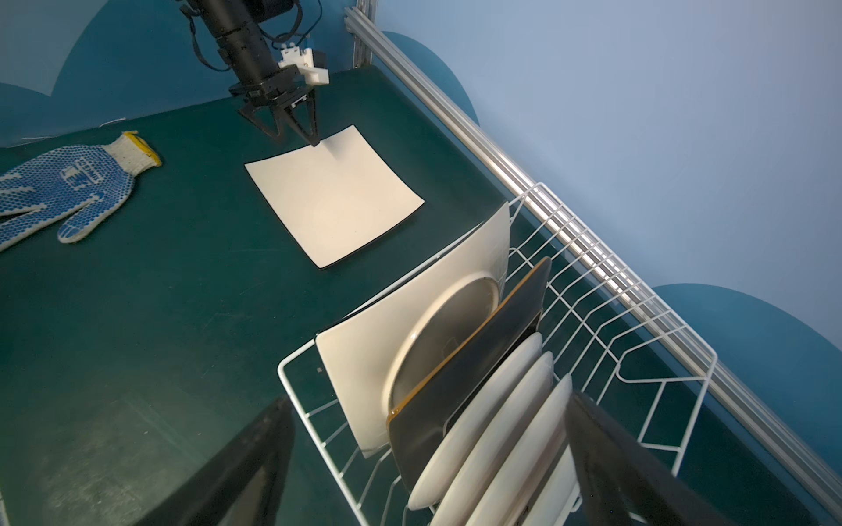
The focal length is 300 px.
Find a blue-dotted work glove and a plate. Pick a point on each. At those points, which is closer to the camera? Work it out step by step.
Blue-dotted work glove: pixel (80, 179), depth: about 40.6 cm
Plate: pixel (501, 435), depth: about 22.1 cm
Compare the depths: 22.1 < 40.6
Closer: plate
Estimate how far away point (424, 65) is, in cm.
64.7
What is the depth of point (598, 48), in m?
0.410
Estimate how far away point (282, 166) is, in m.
0.504
